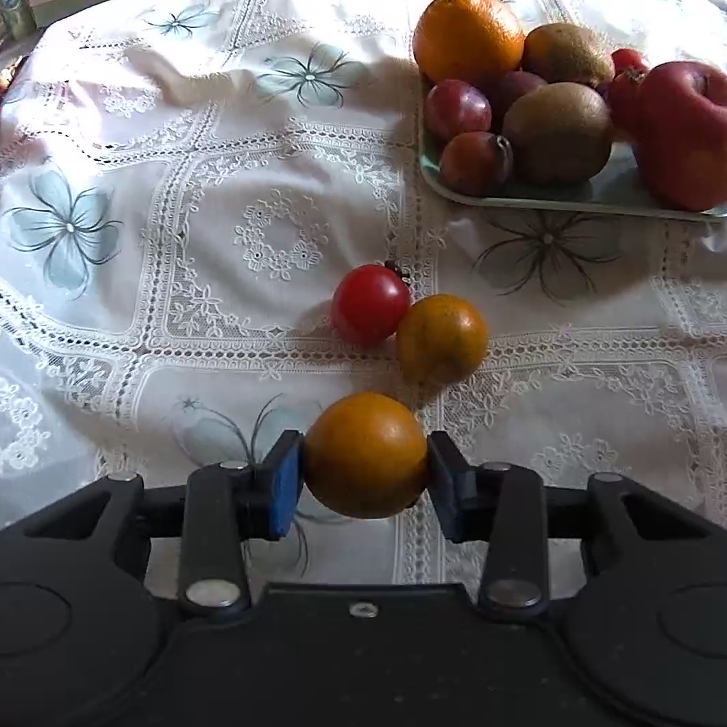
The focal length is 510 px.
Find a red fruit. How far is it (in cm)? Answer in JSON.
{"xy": [370, 301], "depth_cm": 22.0}
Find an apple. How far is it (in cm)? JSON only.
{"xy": [697, 128], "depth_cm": 19.0}
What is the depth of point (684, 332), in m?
0.218
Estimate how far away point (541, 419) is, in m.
0.206
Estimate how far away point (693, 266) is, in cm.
23.5
